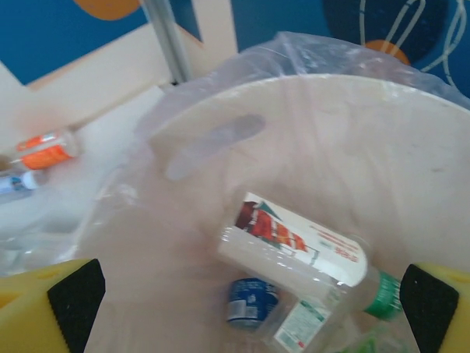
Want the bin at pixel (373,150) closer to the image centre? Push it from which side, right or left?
right
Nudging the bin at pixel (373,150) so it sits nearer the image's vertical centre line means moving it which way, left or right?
left
